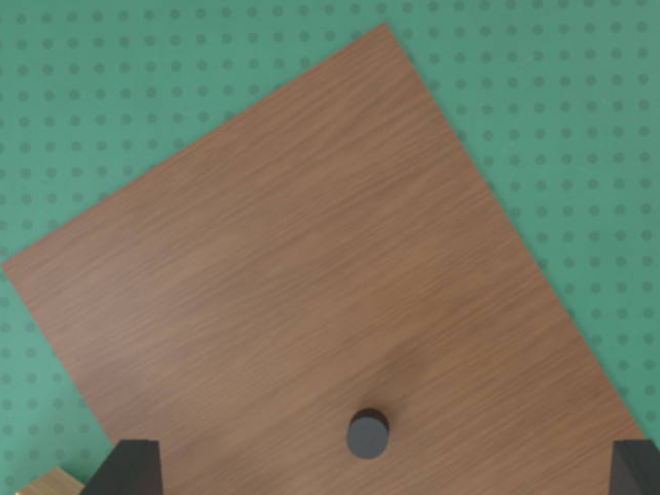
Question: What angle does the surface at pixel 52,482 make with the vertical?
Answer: ~0°.

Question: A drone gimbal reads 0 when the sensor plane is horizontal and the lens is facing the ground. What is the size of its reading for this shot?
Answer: ~6°.

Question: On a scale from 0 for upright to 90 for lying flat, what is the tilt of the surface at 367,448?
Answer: ~90°.

